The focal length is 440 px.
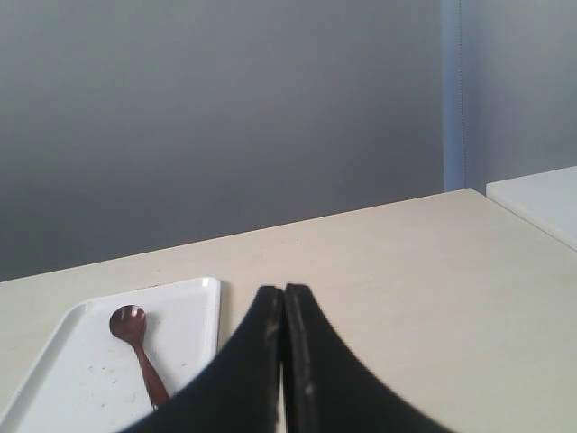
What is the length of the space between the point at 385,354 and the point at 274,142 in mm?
617

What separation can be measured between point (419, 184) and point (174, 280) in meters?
0.66

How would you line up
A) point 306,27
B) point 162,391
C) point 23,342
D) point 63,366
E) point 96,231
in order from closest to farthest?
1. point 162,391
2. point 63,366
3. point 23,342
4. point 306,27
5. point 96,231

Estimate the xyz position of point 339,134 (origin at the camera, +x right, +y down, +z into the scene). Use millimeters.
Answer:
(113, -138, 963)

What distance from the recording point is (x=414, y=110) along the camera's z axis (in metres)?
0.97

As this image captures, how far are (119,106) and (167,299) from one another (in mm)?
484

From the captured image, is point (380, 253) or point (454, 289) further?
point (380, 253)

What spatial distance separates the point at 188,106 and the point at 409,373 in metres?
0.69

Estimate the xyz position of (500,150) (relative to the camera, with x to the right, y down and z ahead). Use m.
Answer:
(0.422, -0.095, 0.884)

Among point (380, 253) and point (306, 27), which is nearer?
point (380, 253)

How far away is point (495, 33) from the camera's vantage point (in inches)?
31.92

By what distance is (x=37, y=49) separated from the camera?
81.6 cm

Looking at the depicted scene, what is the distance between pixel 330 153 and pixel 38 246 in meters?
0.66

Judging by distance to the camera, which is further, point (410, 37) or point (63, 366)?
point (410, 37)

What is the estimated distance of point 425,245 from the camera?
55.6cm

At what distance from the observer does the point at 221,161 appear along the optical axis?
0.95 metres

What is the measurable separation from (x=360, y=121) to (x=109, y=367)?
2.283 feet

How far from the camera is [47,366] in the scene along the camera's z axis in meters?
0.47

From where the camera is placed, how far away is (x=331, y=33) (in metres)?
0.88

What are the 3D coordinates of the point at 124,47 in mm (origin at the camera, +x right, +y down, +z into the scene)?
(-303, -282, 836)

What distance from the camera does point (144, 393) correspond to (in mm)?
407

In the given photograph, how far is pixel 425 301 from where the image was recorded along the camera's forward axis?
0.46 metres

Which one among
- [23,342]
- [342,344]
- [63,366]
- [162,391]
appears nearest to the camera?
[342,344]
